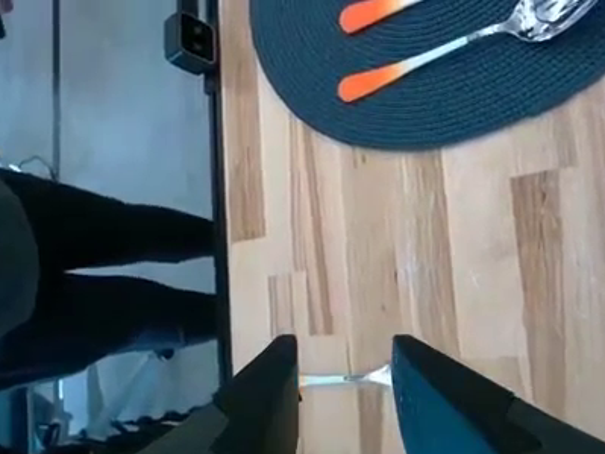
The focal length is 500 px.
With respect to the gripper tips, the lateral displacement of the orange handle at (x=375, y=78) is forty-seven millimetres right.
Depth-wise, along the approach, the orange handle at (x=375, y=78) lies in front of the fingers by three hundred thirty millimetres.
